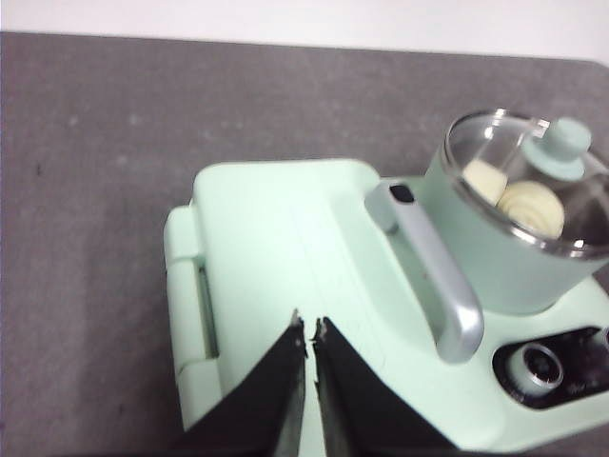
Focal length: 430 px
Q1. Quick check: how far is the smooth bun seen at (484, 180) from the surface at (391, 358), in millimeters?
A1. 176 millimeters

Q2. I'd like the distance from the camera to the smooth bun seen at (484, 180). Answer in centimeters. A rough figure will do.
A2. 36 centimeters

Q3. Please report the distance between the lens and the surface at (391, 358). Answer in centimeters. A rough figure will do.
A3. 27 centimeters

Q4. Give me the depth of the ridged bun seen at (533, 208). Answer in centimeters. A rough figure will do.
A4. 35 centimeters

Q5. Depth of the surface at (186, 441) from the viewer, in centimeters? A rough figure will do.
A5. 7 centimeters

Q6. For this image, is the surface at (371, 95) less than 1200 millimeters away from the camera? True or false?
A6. True

